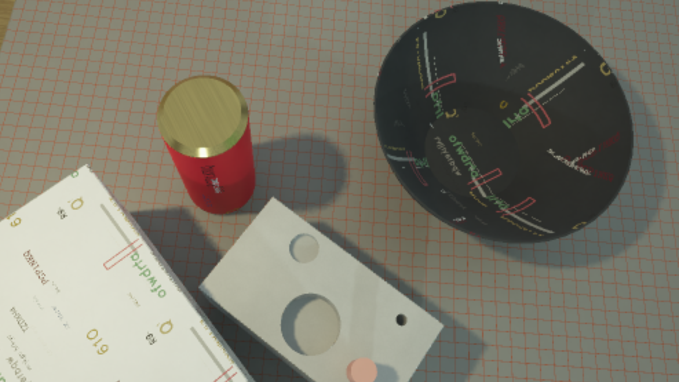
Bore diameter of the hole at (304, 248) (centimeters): 1.9
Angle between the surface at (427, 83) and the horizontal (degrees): 51
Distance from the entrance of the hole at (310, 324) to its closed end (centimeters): 1.6
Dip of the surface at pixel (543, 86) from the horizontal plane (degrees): 53
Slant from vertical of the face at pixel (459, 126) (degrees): 90
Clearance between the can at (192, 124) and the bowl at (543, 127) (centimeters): 8.5
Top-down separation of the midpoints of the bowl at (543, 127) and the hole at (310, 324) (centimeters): 19.8
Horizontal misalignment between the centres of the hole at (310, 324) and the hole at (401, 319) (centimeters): 5.7
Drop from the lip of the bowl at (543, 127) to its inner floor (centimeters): 7.6
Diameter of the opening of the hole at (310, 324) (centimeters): 3.7
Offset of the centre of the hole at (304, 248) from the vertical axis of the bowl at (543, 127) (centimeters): 17.0
